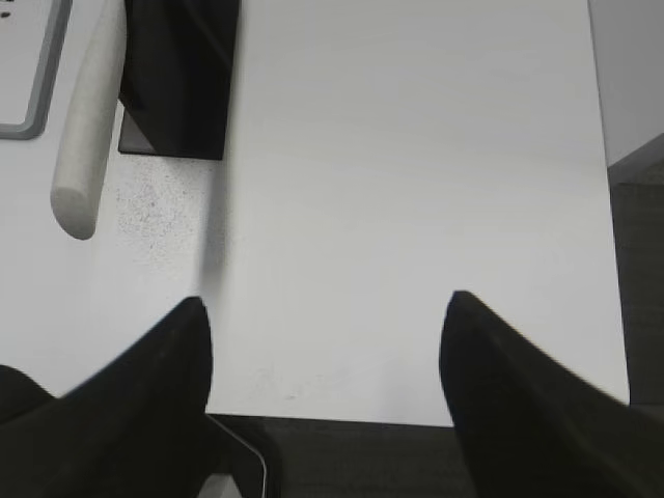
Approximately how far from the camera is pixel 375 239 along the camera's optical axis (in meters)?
0.384

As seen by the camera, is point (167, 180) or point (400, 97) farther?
point (400, 97)

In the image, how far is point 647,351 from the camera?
3.581 ft

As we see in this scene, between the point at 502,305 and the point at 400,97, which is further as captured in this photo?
the point at 400,97

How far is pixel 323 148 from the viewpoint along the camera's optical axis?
401 millimetres

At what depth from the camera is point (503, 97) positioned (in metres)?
0.423

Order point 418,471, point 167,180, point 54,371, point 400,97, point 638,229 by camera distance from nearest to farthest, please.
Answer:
point 54,371
point 167,180
point 400,97
point 418,471
point 638,229

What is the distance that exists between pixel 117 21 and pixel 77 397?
0.243 meters

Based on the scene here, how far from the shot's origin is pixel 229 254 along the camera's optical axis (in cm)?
37.5

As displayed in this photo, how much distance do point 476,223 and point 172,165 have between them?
0.779 ft

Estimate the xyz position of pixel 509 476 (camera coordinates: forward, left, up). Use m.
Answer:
(0.088, -0.030, -0.042)

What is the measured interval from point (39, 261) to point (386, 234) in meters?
0.251

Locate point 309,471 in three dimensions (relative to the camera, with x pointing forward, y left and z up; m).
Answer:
(0.939, 0.045, -0.443)

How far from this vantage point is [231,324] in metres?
0.362

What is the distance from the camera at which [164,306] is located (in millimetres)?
363

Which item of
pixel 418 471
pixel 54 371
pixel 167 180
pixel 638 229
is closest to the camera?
pixel 54 371

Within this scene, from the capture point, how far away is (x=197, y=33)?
366 millimetres

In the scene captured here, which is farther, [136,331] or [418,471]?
[418,471]

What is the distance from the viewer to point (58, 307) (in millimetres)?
358

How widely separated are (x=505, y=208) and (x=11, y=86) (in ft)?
1.290

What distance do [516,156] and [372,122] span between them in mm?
117

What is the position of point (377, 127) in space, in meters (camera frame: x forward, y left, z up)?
(0.409, -0.035, 0.082)

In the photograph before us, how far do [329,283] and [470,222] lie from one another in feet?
0.390
